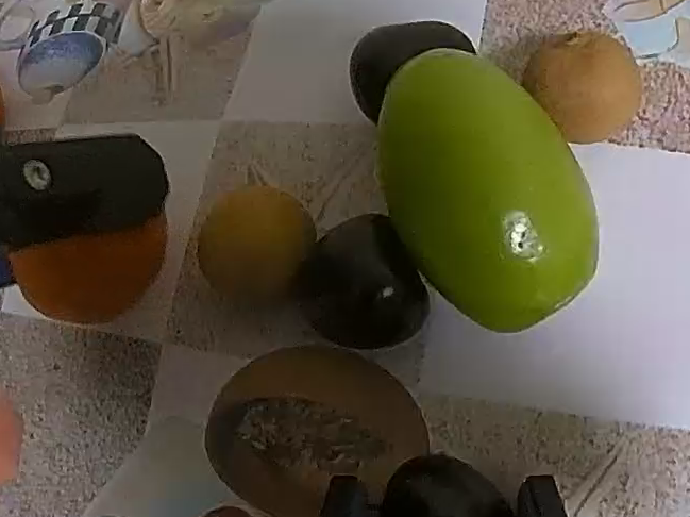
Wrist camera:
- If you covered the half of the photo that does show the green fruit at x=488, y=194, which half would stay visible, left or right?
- left
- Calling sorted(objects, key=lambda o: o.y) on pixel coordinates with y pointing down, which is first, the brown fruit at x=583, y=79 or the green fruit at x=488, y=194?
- the brown fruit
